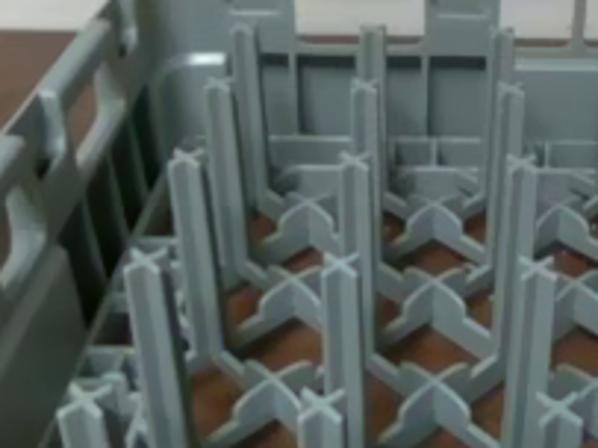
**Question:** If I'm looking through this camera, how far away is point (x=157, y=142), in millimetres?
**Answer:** 445 millimetres

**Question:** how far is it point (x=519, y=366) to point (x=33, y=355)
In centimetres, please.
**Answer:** 15.2 centimetres

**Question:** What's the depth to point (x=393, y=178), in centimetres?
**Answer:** 43.4 centimetres

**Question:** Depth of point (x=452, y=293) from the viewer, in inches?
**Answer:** 14.1 inches

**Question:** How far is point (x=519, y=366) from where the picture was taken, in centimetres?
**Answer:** 27.5 centimetres

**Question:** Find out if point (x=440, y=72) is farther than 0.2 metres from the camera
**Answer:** Yes

